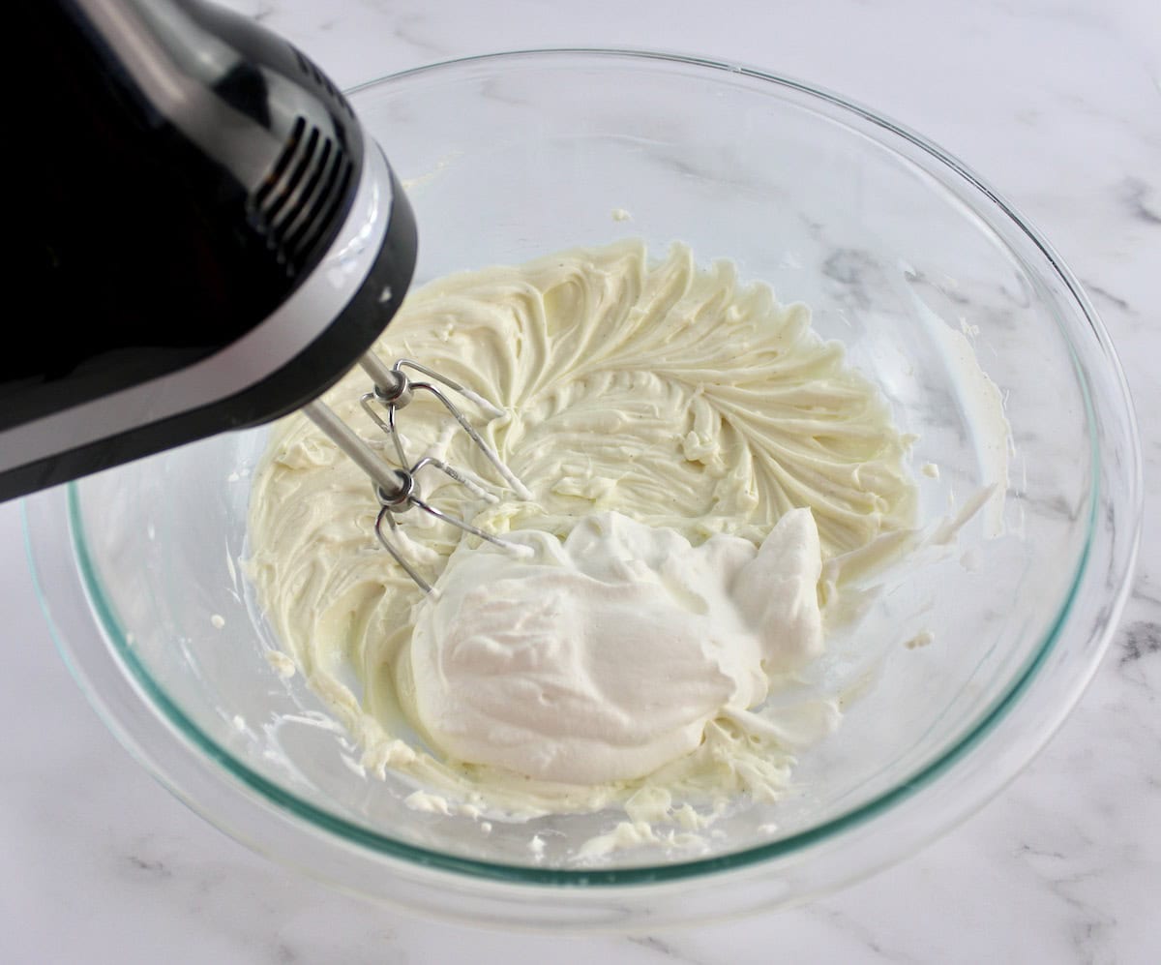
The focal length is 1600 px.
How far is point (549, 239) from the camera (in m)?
0.481
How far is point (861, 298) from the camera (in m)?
0.458
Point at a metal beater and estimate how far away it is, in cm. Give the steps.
Pixel: (404, 472)
Endpoints: (360, 359), (497, 545)
Apparent span = √((497 - 360)² + (545 - 359)²) = 231 px
Actual span ≈ 5.4 cm
Distance from the camera = focal length · actual span / apparent span = 1600 · 5.4 / 231 = 37.4 cm
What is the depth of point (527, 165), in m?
0.473
